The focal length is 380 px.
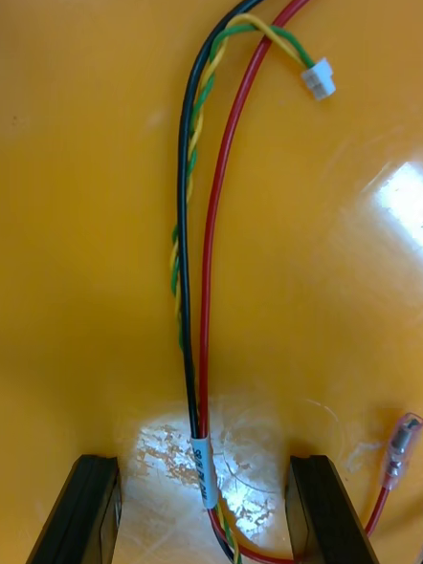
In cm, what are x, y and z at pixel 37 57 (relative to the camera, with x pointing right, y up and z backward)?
(-3.2, 4.1, -6.9)

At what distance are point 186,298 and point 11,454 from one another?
64mm

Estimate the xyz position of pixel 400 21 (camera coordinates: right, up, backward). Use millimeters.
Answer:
(35, 48, -69)

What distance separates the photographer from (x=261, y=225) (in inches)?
3.16

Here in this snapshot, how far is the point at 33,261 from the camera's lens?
0.081 metres

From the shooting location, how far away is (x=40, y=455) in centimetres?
9.7

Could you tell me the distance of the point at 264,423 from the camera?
96 mm

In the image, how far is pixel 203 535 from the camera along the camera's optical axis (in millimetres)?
109

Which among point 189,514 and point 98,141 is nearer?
point 98,141

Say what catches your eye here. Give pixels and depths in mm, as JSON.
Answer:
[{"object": "white plug", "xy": [319, 79], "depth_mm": 70}, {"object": "white sleeve", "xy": [204, 469], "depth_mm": 97}]

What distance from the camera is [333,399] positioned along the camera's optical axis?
0.095 meters

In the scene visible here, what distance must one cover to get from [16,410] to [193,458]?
0.153ft

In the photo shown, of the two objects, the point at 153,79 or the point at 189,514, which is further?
the point at 189,514

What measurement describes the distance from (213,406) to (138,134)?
0.065 m

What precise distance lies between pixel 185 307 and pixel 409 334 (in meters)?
0.053

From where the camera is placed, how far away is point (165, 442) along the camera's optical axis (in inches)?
3.83

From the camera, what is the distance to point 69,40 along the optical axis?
0.223 ft
